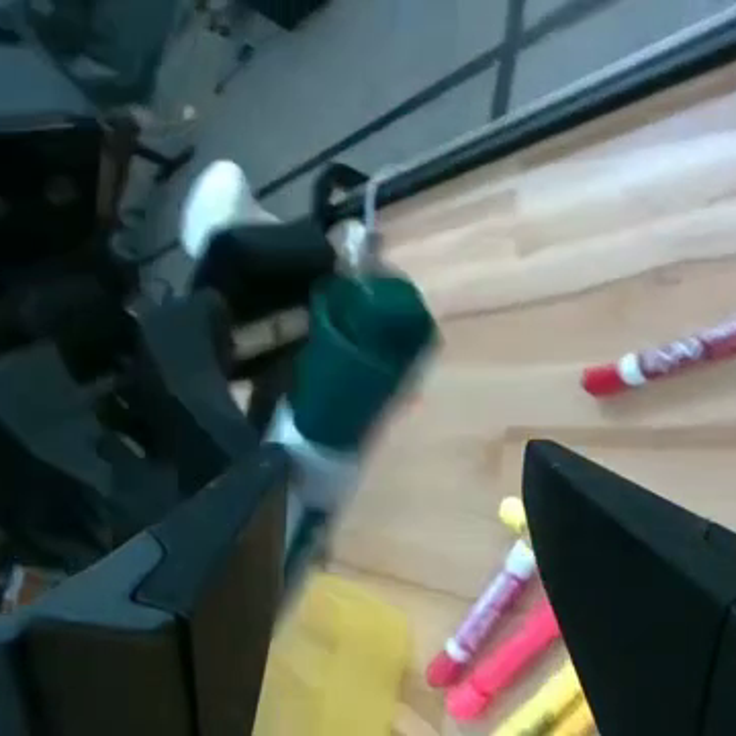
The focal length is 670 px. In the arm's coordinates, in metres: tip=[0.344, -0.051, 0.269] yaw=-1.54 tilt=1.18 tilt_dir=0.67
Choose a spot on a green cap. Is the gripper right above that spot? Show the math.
Green cap: pixel (362, 354)
Going straight down, the gripper lands at: (416, 478)
Offset right in the image ≈ 0.013 m (measured parallel to the ground, though from here the point appears left of the landing spot)
Offset up in the image ≈ 0.012 m
Image right, in the arm's axes = (cos(yaw), sin(yaw)) = (cos(-1.54), sin(-1.54)) = (0.031, -1.000)
Image up, in the arm's axes = (-sin(yaw), cos(yaw)) = (1.000, 0.031)
Move = offset right × image right + offset up × image up = 0.013 × (0.031, -1.000) + 0.012 × (1.000, 0.031) = (0.012, -0.013) m
Goal = tip + move = (0.344, -0.051) + (0.012, -0.013) = (0.356, -0.064) m
Distance to move = √(0.012² + (-0.013)²) = 0.018 m
Lined up (within 0.02 m)? 0.018 < 0.02, so yes
